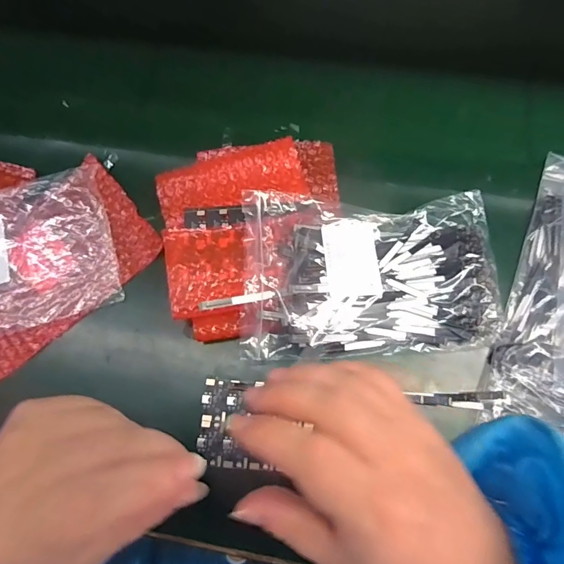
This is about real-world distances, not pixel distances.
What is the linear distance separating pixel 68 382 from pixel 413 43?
1.04 meters

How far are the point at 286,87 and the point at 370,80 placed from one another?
284 mm

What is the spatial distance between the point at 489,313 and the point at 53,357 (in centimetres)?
40.0

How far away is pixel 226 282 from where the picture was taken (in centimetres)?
37.0

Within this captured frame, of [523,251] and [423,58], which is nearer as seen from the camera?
[523,251]

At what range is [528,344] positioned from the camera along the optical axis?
35.1cm

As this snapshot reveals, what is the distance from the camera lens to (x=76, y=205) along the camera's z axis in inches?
16.18

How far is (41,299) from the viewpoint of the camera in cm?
39.0

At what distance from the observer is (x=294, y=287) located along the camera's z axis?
35.4cm

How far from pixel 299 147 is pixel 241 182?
78 millimetres

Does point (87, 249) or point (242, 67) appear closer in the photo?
point (87, 249)

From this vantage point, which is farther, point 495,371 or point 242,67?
point 242,67

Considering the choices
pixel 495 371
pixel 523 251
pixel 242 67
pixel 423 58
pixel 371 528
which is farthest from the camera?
pixel 242 67

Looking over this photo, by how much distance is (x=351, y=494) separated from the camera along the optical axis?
14.3cm

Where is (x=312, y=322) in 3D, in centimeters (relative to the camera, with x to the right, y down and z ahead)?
(2.7, 3.5, 35.1)

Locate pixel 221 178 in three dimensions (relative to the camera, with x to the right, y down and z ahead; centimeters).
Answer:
(-6.0, -10.2, 39.5)

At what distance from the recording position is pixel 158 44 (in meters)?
1.14

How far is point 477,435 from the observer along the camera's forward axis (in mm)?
207

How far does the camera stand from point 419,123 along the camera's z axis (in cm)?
105.5

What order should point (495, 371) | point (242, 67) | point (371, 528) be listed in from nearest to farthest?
point (371, 528)
point (495, 371)
point (242, 67)

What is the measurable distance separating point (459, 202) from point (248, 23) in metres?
1.01

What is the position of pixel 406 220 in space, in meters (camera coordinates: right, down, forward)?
(0.122, -0.060, 0.393)

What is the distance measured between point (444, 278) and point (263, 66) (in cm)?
106.9
